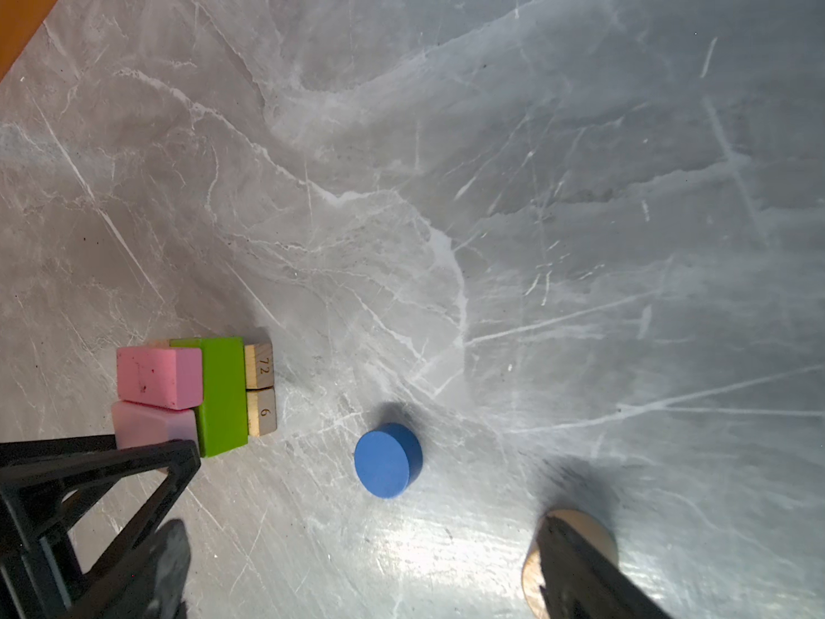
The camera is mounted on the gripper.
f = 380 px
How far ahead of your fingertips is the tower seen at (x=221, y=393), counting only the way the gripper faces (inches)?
4.3 in

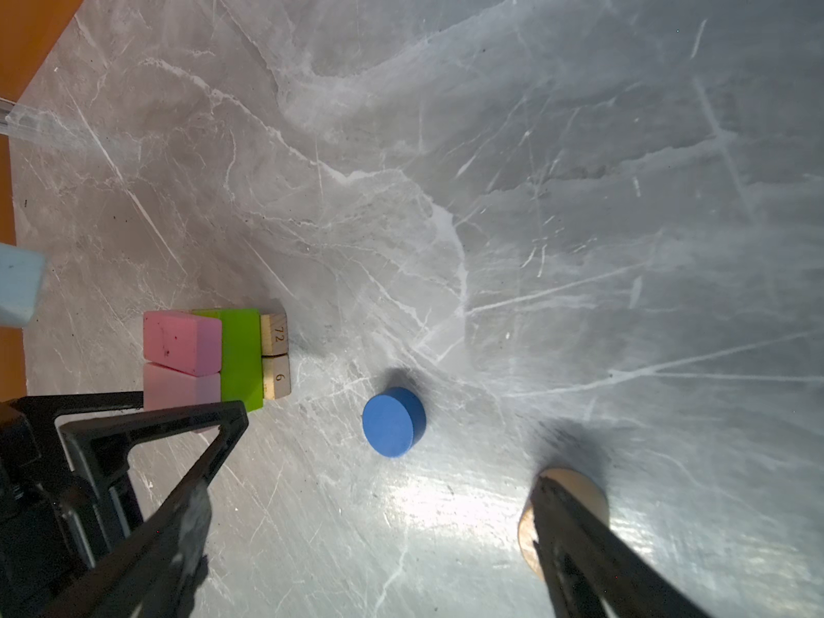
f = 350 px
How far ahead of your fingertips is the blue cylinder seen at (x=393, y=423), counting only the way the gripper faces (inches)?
2.6 in

